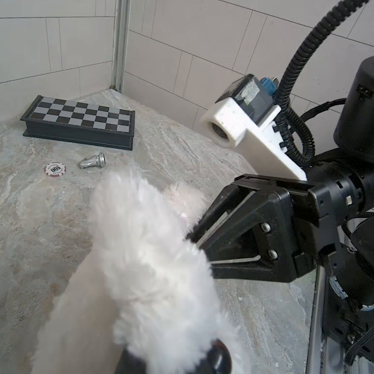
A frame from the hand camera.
Give me the range from the camera to the folded chessboard @ (81,123). 56.6 cm
For this image, determine the depth of the poker chip @ (55,169). 49.3 cm
Determine the distance from the poker chip @ (55,169) to the folded chessboard @ (81,123). 12.7 cm
Length of the folded chessboard @ (81,123) (longest side)? 24.9 cm
